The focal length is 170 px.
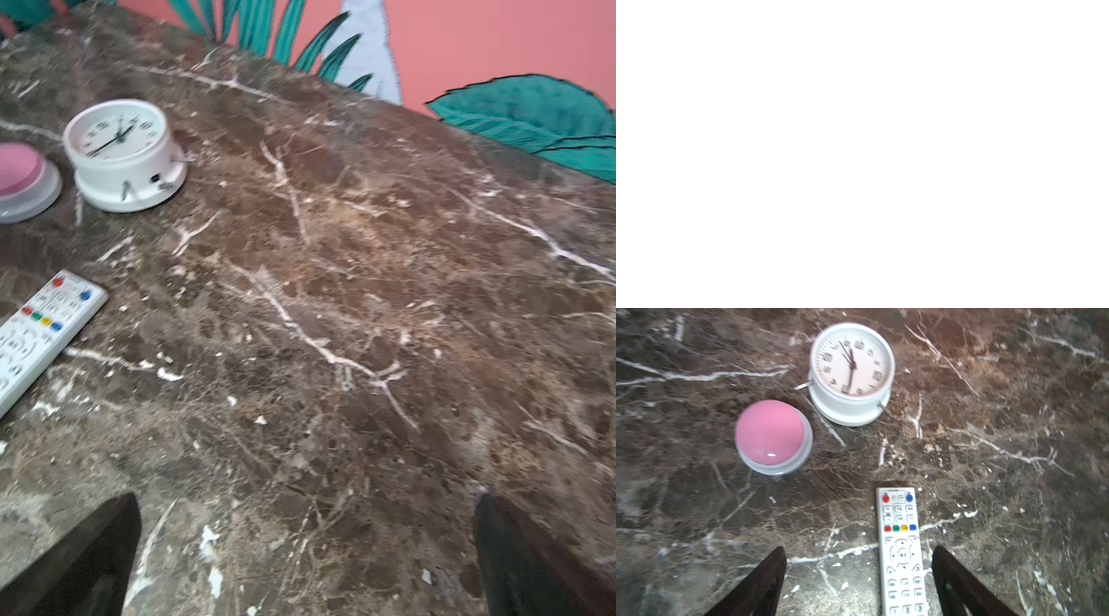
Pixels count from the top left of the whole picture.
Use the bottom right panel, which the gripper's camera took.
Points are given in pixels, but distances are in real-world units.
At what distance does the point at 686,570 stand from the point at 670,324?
0.975 feet

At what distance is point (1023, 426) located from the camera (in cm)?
29.0

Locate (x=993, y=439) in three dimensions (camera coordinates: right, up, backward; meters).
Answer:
(0.218, 0.025, -0.275)

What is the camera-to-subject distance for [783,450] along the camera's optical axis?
191 mm

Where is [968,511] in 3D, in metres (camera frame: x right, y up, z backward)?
(0.157, -0.072, -0.243)

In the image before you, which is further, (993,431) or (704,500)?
(993,431)

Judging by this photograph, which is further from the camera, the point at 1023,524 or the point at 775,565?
the point at 1023,524

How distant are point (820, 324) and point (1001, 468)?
0.352 metres

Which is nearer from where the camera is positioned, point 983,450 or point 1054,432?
point 983,450

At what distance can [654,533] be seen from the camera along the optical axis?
184mm

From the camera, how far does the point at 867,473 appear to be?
23.3cm

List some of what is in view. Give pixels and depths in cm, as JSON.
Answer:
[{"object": "pink button", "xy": [769, 432], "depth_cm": 19.1}, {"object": "remote", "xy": [902, 553], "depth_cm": 20.0}, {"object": "table", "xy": [1002, 481], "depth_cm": 26.1}, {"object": "clock", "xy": [852, 369], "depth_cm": 21.2}]

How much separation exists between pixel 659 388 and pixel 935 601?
1.394 feet

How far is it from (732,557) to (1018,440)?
0.431 meters

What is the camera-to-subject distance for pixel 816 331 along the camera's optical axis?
0.882 ft

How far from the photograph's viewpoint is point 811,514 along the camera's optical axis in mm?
211

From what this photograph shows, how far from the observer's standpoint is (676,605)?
0.174 meters

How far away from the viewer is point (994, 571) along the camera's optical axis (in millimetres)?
230
